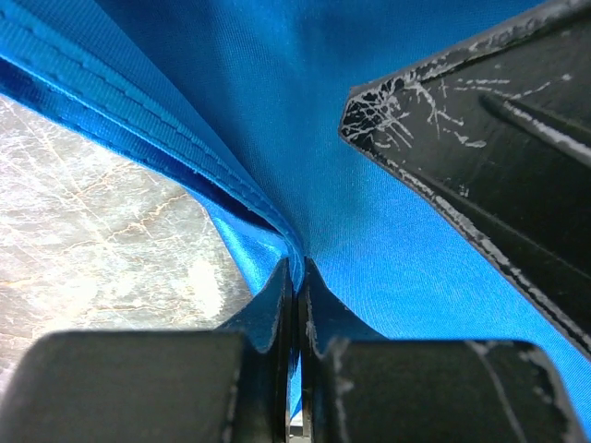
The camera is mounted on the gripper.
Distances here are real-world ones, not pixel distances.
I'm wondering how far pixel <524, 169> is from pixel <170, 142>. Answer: 0.084 meters.
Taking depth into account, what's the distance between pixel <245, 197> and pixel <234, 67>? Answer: 0.040 meters.
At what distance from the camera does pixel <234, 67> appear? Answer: 0.112 meters.
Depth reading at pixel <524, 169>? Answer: 0.064 meters.
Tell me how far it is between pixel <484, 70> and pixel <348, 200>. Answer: 0.081 meters.
